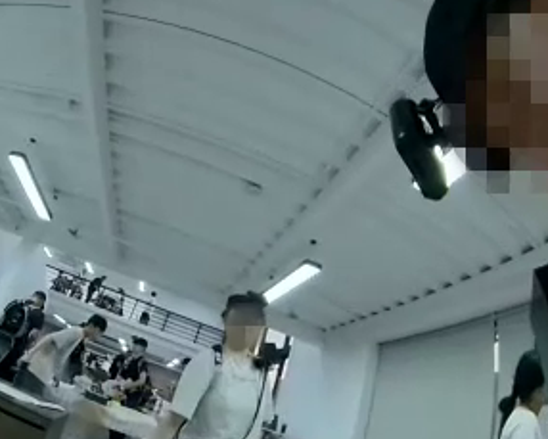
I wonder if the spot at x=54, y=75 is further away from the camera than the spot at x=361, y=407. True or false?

false

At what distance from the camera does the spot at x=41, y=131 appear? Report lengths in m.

The spot at x=41, y=131 sits about 2.08 m away.

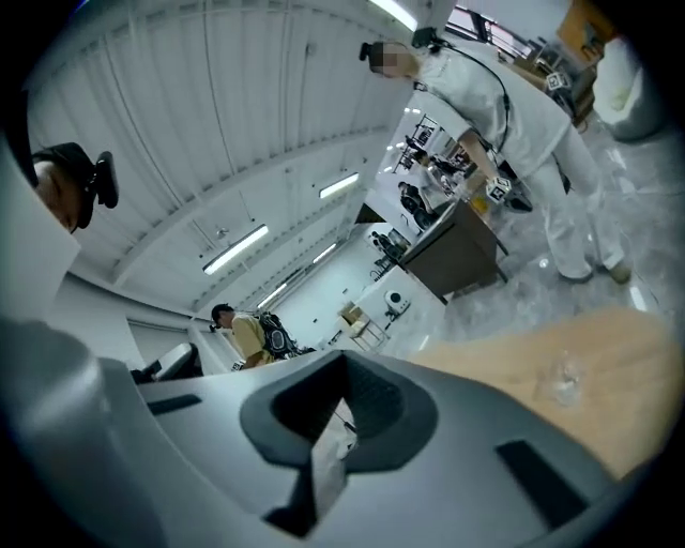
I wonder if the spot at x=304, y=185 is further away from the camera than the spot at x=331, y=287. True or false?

false

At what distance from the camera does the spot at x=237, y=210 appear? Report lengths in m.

The spot at x=237, y=210 sits about 1.87 m away.

